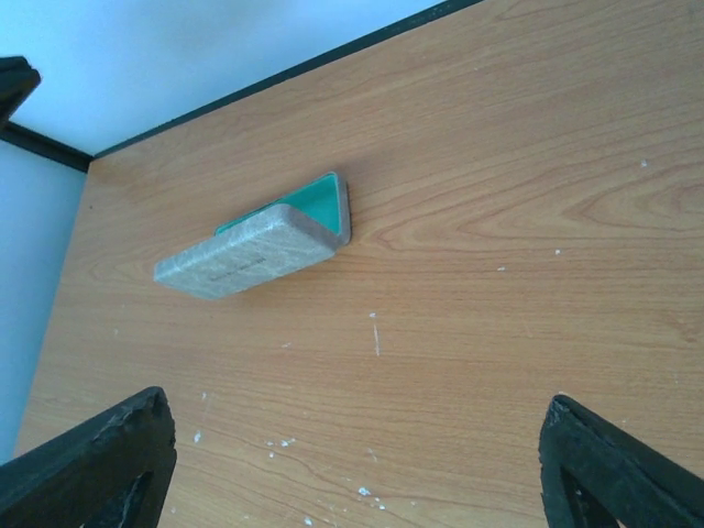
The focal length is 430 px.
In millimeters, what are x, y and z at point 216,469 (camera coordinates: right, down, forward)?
(-122, 187, 386)

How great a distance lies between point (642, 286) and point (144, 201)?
579mm

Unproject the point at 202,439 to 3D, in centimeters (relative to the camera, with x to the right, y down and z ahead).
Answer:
(-14.1, 16.8, 40.5)

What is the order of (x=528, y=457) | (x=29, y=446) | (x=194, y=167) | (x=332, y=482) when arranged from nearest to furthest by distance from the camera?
(x=528, y=457) < (x=332, y=482) < (x=194, y=167) < (x=29, y=446)

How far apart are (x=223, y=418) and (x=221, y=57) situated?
1.308 ft

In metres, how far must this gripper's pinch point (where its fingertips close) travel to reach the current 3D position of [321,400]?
0.256

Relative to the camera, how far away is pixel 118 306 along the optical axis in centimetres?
56.0

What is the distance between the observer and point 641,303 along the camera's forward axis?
0.766 feet

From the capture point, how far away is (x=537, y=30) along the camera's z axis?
312 mm

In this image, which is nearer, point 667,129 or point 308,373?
point 667,129

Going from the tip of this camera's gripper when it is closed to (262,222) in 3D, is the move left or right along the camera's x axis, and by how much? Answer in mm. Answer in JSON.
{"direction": "left", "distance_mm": 64}

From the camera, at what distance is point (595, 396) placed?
9.25 inches

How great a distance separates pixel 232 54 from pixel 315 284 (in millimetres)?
303

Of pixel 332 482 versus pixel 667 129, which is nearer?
pixel 667 129

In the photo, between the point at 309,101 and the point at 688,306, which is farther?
the point at 309,101

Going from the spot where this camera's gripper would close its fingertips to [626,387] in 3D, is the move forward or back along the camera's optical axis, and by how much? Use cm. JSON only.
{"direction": "forward", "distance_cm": 13.2}

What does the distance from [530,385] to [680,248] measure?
111 millimetres

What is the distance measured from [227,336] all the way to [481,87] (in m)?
0.316

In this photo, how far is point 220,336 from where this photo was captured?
16.85 inches

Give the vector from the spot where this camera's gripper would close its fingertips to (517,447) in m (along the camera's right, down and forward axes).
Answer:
(0.096, 0.076, 0.155)

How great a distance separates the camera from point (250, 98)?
50.6cm

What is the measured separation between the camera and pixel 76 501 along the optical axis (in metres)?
0.067

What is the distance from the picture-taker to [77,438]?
70 millimetres

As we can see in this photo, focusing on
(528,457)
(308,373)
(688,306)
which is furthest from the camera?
(308,373)

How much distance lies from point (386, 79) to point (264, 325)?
0.816ft

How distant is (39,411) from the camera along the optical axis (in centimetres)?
61.6

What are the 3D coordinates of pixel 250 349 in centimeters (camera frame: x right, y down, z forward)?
(-9.4, 8.1, 39.9)
